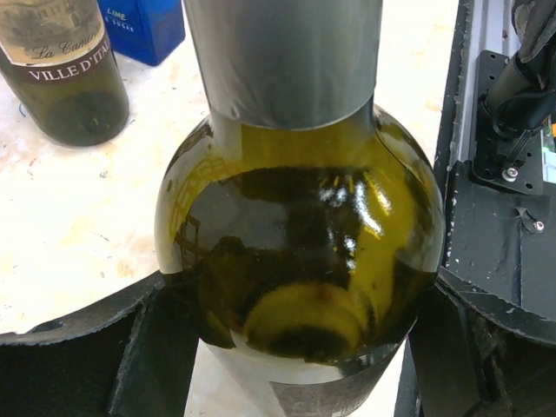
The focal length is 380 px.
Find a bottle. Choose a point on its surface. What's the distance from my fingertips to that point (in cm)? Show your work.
Where the fingertips would meet: pixel (304, 257), depth ≈ 14.9 cm
Bottle: pixel (43, 38), depth ≈ 22.2 cm
Ahead = object depth - fingertip depth = 22.2 - 14.9 = 7.3 cm
Right of the fingertips ≈ -15.6 cm
Down from the fingertips ≈ -12.1 cm
Total distance = √(ahead² + right² + down²) = √(7.3² + (-15.6)² + (-12.1)²) = 21.0 cm
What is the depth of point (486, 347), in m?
0.08
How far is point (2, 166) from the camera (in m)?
0.29
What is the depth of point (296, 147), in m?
0.07
